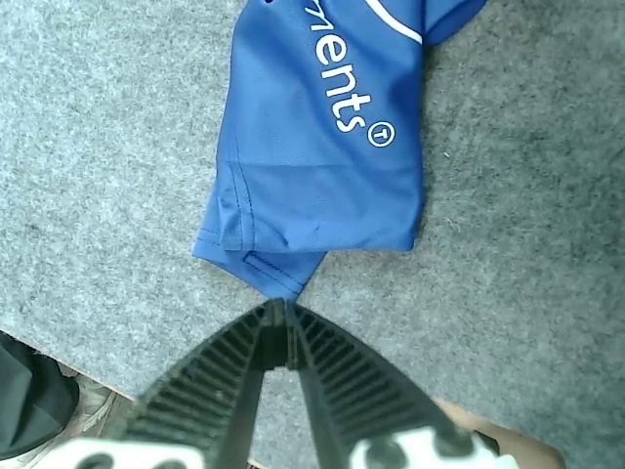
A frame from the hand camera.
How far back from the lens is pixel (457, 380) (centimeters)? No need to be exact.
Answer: It's 25 cm away.
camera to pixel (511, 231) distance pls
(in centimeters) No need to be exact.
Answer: It's roughly 24 cm from the lens.
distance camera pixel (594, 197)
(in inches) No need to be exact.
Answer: Looks like 9 in.
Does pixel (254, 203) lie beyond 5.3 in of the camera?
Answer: Yes.
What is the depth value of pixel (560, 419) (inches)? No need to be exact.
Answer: The camera is 9 in from pixel (560, 419).
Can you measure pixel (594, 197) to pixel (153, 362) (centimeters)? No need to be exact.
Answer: I'd say 27 cm.
